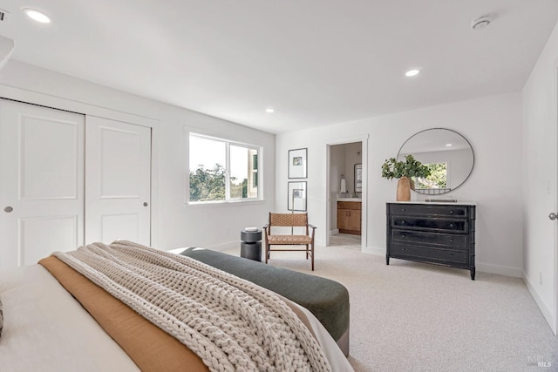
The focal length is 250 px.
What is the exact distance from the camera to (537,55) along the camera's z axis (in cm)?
232

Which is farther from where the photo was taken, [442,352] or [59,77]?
[59,77]

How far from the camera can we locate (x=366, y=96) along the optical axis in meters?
3.35

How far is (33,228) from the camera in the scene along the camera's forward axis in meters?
2.58

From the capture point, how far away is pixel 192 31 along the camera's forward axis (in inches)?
78.7

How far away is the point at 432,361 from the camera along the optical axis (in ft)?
5.26

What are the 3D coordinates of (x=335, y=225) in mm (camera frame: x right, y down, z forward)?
(1410, 983, 6352)

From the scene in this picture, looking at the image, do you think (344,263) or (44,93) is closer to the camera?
(44,93)

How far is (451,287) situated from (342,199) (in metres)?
3.51

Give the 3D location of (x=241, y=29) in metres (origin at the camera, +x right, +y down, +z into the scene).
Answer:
(-0.29, -1.22, 1.97)

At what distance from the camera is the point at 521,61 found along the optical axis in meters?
2.44

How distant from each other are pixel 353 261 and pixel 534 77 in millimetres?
2955

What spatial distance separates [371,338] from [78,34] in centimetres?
327

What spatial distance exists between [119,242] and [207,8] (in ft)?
5.84

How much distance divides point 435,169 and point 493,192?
73cm

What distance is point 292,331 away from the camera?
0.85 metres

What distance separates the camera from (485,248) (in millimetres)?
3365

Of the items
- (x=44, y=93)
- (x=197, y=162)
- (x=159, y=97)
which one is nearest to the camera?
(x=44, y=93)

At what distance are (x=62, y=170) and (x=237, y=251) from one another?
2.63m

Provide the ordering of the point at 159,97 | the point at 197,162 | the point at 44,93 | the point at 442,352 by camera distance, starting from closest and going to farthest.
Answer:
1. the point at 442,352
2. the point at 44,93
3. the point at 159,97
4. the point at 197,162

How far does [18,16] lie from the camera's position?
1.83 metres

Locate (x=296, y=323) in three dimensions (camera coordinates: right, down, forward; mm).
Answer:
(57, 466, 857)
